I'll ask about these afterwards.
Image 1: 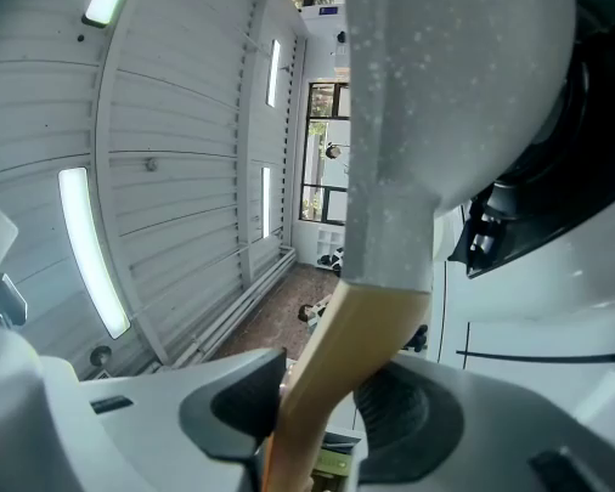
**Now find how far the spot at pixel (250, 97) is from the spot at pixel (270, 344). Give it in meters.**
roughly 3.61 meters

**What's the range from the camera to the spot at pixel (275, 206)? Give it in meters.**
Depth: 4.10 meters.

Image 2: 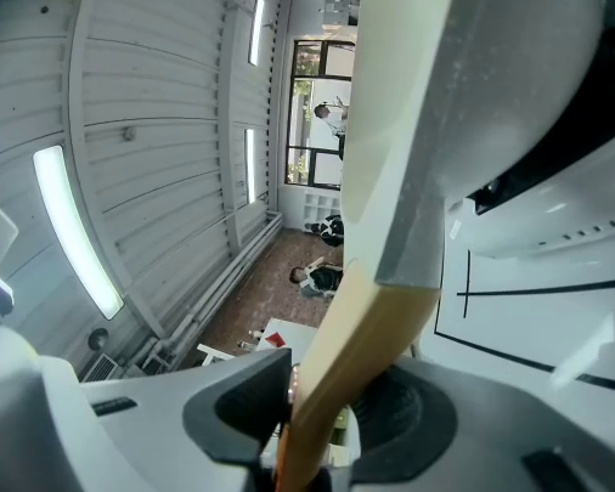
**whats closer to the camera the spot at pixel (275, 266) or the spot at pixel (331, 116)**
the spot at pixel (331, 116)

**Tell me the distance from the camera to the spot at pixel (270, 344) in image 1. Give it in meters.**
Close to 2.43 meters.

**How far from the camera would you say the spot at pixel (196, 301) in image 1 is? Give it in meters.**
2.28 meters or so.

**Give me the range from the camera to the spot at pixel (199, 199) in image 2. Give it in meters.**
2.30 meters.

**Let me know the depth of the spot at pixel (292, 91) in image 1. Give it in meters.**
Maybe 3.45 meters.

